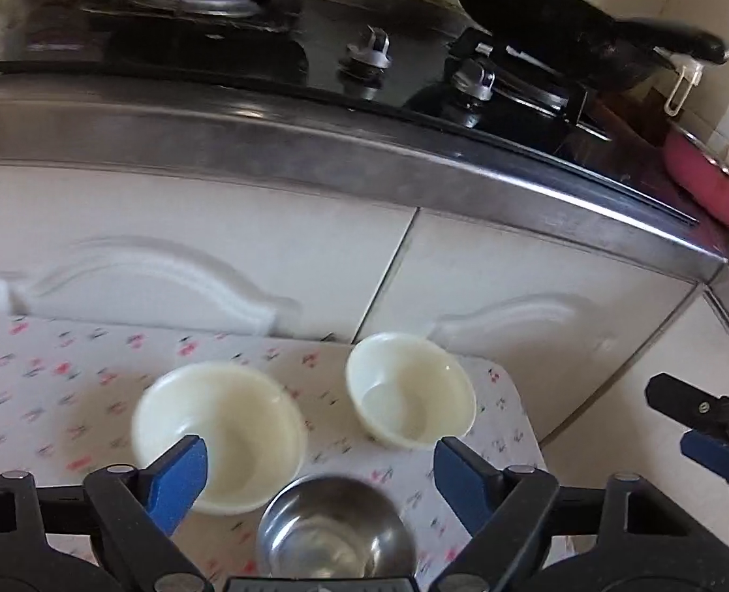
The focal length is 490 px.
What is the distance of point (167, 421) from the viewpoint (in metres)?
0.31

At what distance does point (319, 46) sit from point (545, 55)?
0.693ft

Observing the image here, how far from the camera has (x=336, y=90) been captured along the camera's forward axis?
290mm

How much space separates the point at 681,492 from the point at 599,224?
32.9 centimetres

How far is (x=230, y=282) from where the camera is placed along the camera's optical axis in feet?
1.13

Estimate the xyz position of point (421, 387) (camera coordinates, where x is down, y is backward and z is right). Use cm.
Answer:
(7.8, -41.0, 4.9)

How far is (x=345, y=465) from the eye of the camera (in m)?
0.34

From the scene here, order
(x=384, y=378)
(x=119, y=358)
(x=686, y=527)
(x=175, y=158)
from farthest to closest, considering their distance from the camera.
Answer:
(x=384, y=378) > (x=119, y=358) > (x=175, y=158) > (x=686, y=527)

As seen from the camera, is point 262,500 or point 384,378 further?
point 384,378

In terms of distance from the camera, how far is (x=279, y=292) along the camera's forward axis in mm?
361

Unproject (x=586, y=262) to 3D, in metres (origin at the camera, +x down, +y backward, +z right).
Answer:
(-0.032, -0.386, 0.191)

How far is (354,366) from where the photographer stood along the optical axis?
14.70 inches

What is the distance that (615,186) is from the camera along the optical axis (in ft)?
1.26

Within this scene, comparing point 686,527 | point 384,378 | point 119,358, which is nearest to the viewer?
point 686,527

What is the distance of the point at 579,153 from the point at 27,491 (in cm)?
44.9

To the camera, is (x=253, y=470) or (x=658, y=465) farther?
(x=658, y=465)

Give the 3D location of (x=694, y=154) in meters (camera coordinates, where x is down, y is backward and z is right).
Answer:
(-0.190, -0.498, 0.423)

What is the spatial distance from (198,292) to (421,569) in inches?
10.09

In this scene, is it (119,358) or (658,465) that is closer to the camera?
(119,358)

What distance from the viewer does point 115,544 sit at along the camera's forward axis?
0.205 feet

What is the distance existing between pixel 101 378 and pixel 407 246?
24.4cm

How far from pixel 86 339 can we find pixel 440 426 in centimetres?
29.2

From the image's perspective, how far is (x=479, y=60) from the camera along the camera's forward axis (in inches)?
18.01
